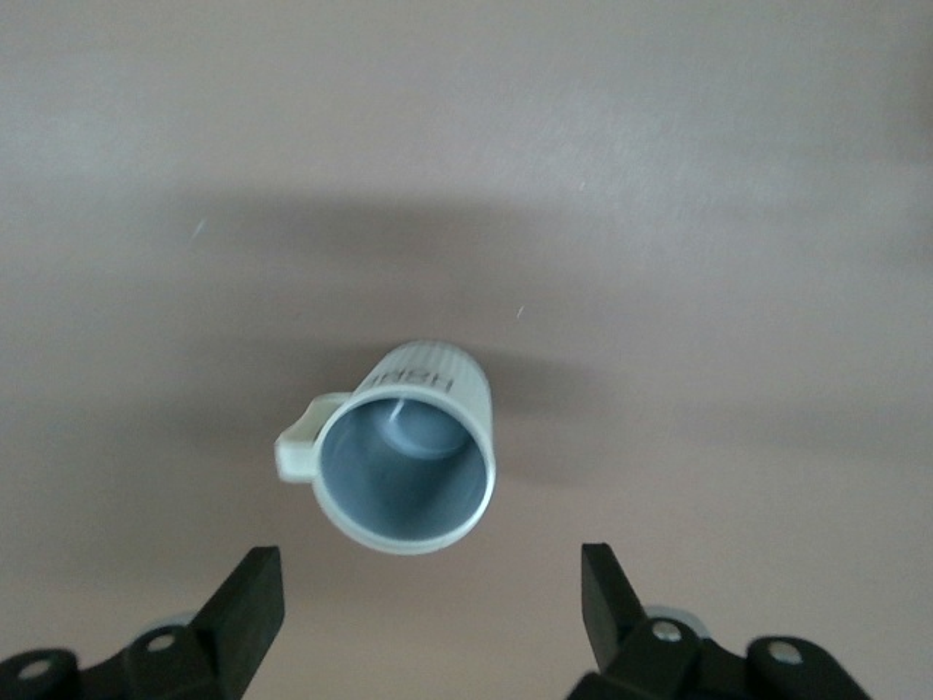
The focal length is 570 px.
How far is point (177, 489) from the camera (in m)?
0.375
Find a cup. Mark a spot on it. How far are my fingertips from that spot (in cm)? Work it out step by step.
Where the fingertips would meet: pixel (433, 557), depth ≈ 16.4 cm
Cup: pixel (397, 458), depth ≈ 33.2 cm
Ahead = object depth - fingertip depth = 33.2 - 16.4 = 16.8 cm
Right of the fingertips ≈ -3.2 cm
Down from the fingertips ≈ 0.3 cm
Total distance = √(ahead² + right² + down²) = √(16.8² + (-3.2)² + 0.3²) = 17.1 cm
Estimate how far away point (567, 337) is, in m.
0.333
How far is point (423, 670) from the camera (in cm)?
40.2
